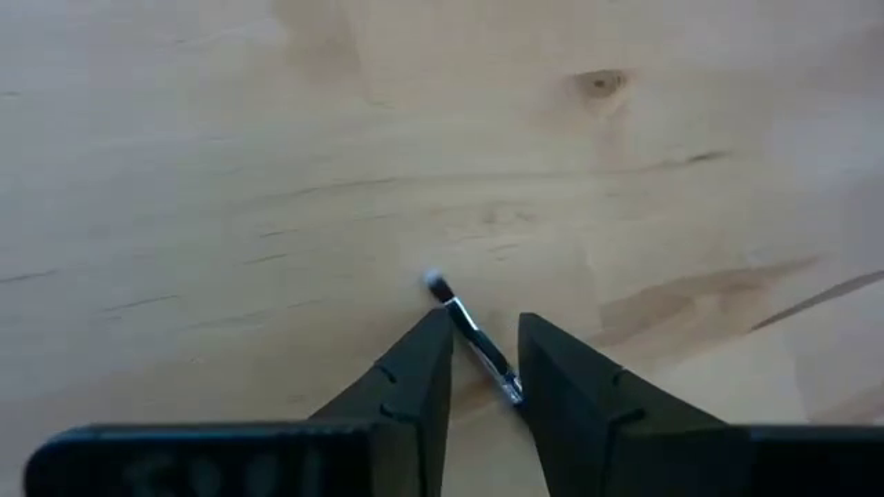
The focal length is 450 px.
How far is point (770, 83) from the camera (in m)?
0.143
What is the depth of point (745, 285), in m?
0.135
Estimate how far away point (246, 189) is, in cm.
10.0
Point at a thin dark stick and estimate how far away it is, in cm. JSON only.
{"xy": [470, 332], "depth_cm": 11.1}
